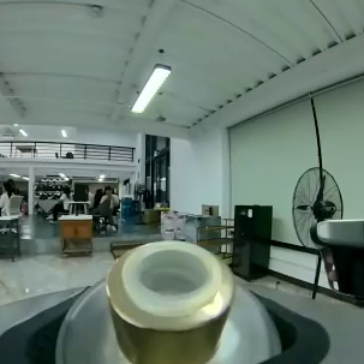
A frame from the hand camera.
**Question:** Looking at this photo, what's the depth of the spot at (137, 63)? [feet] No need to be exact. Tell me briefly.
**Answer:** About 7ft from the camera.

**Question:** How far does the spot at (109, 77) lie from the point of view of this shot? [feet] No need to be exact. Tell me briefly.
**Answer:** The spot at (109, 77) sits about 8ft away.

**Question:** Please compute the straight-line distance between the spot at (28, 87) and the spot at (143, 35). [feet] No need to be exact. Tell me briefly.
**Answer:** About 7ft, straight-line.

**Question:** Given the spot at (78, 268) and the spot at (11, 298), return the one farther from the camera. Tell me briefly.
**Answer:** The spot at (78, 268), I'd say.

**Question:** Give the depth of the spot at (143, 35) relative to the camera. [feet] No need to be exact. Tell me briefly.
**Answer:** Its depth is about 5ft.

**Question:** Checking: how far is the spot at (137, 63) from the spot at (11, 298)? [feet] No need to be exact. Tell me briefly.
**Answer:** Approximately 11ft.

